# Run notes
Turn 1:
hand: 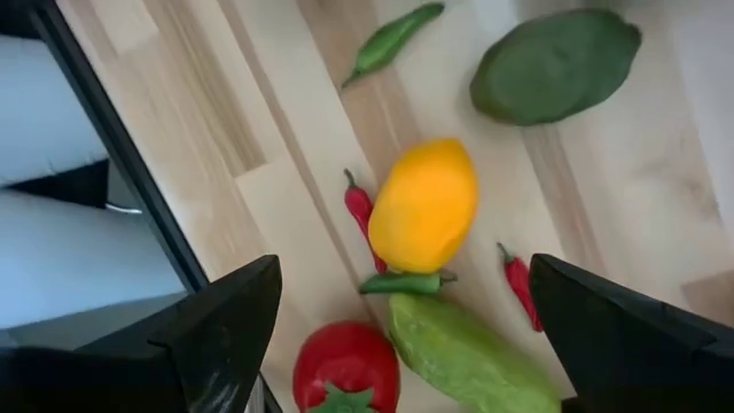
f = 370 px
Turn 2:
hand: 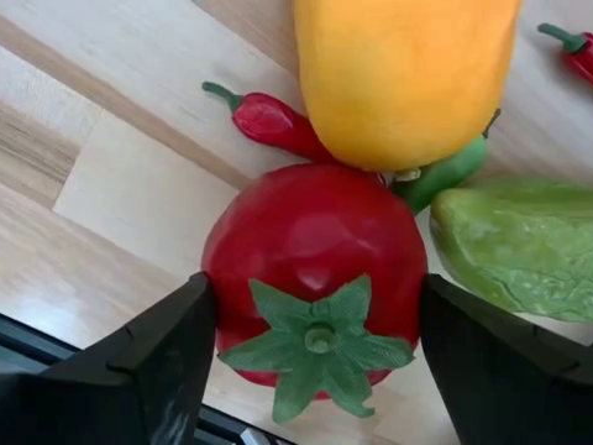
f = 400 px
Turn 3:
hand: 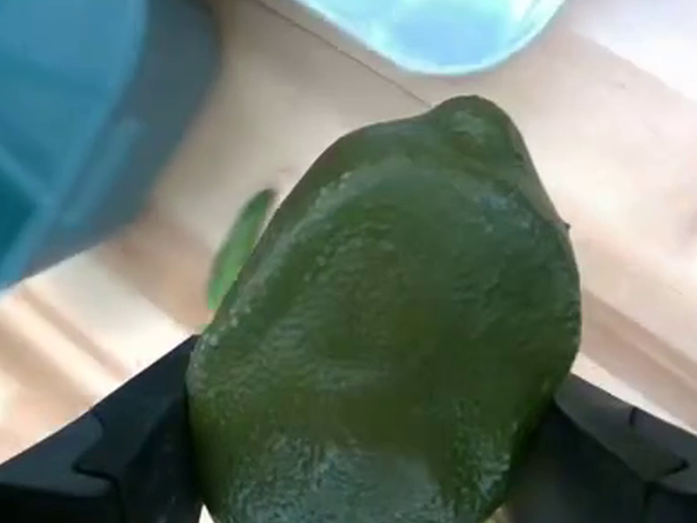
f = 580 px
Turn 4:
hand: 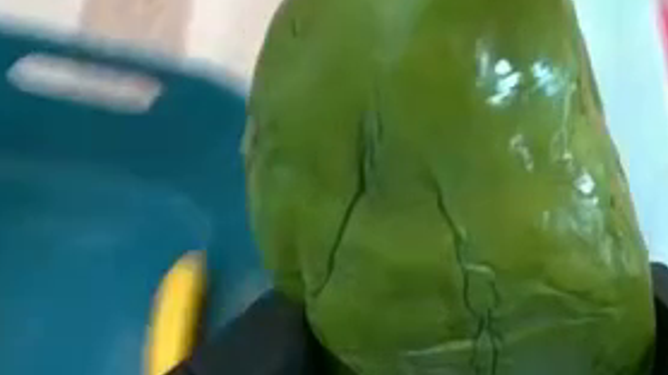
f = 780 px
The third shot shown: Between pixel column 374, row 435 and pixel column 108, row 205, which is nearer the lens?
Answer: pixel column 374, row 435
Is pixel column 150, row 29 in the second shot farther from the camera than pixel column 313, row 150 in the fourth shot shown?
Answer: Yep.
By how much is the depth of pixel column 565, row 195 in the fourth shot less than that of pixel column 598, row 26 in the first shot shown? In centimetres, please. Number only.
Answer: 8.2
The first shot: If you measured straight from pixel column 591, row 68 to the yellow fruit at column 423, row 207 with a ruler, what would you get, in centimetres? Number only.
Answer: 9.7
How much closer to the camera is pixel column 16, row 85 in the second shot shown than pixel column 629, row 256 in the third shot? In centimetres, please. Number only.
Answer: 8.3
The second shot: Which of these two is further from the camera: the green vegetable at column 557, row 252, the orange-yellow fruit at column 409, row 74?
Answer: green vegetable
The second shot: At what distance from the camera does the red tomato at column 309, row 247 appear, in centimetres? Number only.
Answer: 8.9
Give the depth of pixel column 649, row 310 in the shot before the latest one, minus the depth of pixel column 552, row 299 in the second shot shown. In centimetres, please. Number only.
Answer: 8.2
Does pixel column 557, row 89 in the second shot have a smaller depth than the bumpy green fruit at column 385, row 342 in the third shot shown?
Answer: Nope.
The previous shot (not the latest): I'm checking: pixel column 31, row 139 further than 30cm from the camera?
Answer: Nope.
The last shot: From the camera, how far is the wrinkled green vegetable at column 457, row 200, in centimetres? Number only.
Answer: 8.0
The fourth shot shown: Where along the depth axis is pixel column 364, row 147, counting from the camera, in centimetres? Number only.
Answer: 8.1
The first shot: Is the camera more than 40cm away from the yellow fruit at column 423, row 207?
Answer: Nope.
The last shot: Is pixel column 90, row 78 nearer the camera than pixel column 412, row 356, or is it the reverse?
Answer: pixel column 412, row 356
